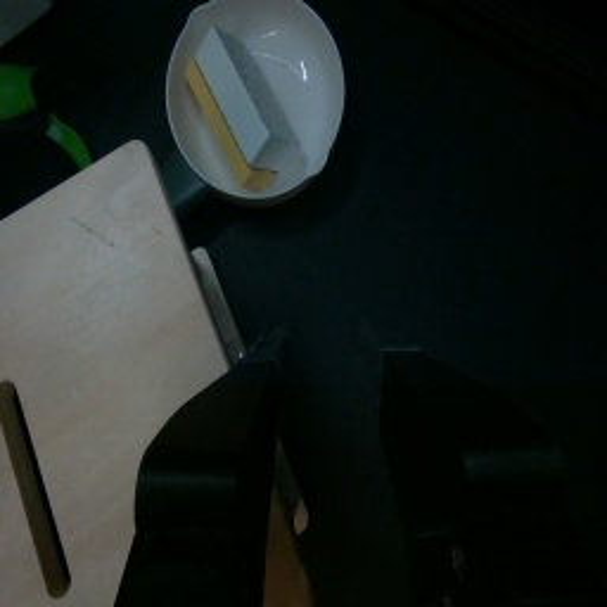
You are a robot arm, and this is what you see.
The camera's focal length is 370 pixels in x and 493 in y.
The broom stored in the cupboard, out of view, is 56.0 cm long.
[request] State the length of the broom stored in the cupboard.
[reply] The broom is 56.0 cm long.
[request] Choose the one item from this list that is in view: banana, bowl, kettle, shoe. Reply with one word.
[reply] Bowl
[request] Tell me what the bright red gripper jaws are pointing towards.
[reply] The gripper jaws are black, not red.
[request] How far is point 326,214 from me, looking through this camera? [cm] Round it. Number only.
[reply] 25
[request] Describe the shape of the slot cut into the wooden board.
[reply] The slot is long and narrow with rounded ends.
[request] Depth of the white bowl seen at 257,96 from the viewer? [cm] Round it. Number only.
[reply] 22
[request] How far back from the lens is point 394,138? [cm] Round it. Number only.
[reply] 25
